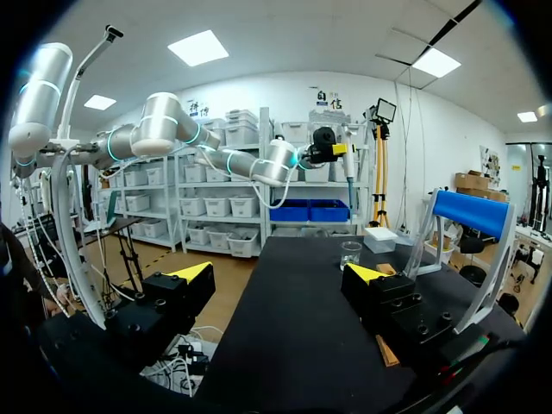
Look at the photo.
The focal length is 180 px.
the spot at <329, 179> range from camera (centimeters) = 196.9
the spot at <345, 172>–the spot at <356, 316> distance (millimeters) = 357
